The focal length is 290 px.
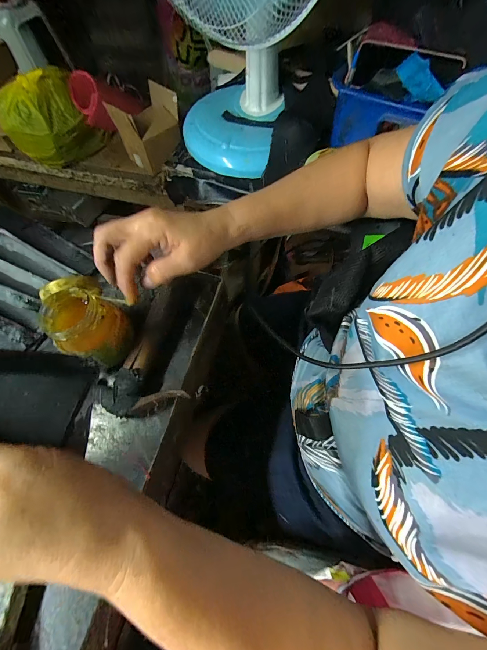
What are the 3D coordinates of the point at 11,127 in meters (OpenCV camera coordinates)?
(-0.628, -0.534, 0.781)

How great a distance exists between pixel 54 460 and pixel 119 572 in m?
0.06

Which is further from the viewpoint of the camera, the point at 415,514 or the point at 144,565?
the point at 415,514

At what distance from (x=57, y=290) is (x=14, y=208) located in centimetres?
126.7

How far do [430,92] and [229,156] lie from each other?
1.123 feet

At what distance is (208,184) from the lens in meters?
0.62

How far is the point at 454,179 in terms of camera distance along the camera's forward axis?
214 mm

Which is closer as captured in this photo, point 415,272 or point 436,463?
point 436,463

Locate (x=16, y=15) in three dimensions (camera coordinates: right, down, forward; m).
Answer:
(-1.159, -1.582, 1.472)

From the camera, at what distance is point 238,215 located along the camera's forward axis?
290 mm

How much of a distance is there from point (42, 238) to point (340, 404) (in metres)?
0.44

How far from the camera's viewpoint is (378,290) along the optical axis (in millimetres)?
256

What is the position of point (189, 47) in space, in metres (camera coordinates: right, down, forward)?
(-0.269, -1.375, 1.431)

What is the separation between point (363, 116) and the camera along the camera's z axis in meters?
0.49

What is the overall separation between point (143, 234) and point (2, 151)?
1192 mm

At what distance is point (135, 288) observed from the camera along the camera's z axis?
0.27 meters

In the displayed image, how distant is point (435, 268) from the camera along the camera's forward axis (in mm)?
213

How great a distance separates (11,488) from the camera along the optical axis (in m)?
0.12

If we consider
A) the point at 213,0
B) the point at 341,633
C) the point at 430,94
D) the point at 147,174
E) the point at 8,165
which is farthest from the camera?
the point at 8,165

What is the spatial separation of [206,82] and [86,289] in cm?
195.3

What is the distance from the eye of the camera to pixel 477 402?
164 millimetres

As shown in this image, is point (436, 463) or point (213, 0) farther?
point (213, 0)

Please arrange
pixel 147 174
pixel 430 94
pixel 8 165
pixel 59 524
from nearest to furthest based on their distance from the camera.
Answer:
pixel 59 524 < pixel 430 94 < pixel 147 174 < pixel 8 165
